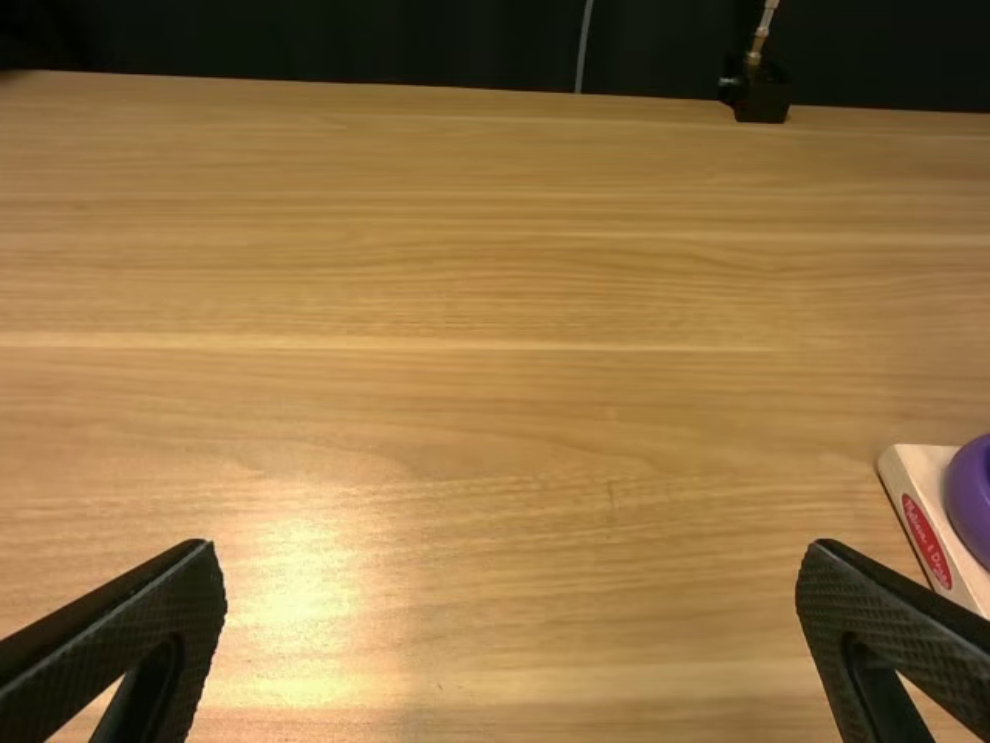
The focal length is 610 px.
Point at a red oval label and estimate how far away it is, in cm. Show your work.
Location: (925, 542)
Opposite edges: (902, 494), (949, 588)
Size in pixels = √((949 - 902)² + (588 - 494)²) = 105 px
True size ≈ 3.8 cm
Distance from the camera = focal length × true size / size in pixels = 610 × 3.8 / 105 = 22.1 cm
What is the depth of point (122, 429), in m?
0.258
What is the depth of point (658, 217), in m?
0.413
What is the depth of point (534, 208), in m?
0.411
